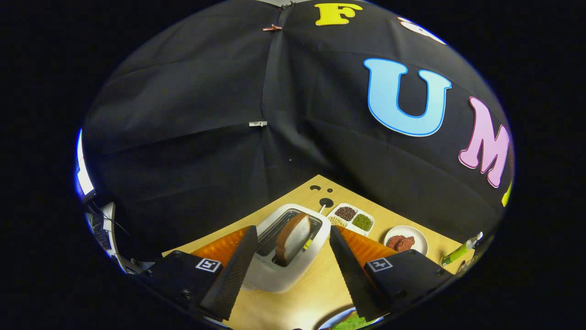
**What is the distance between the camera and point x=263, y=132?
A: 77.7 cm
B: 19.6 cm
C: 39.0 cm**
A

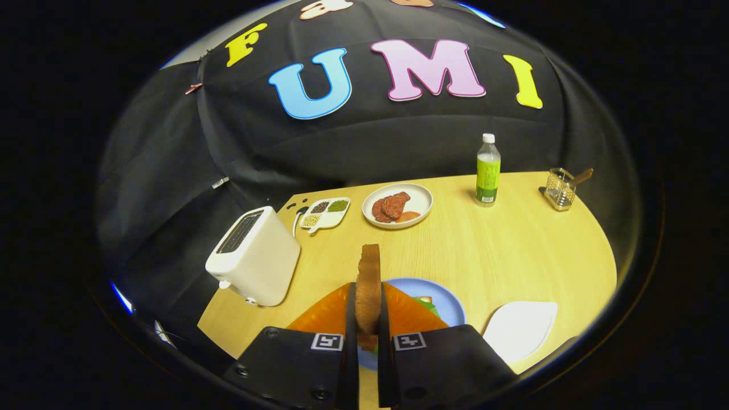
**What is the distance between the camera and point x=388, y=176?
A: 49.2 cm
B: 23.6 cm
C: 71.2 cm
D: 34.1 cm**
C

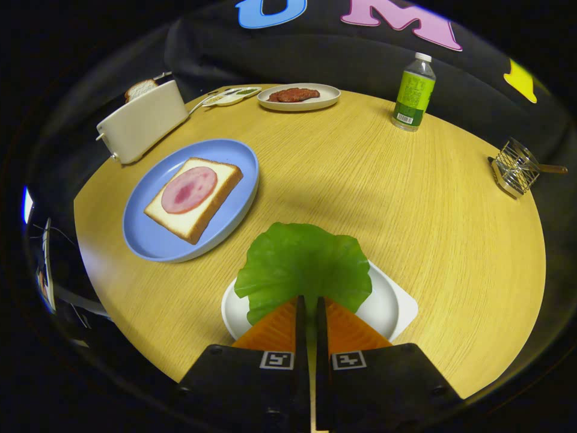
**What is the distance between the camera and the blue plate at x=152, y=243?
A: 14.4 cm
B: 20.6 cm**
B

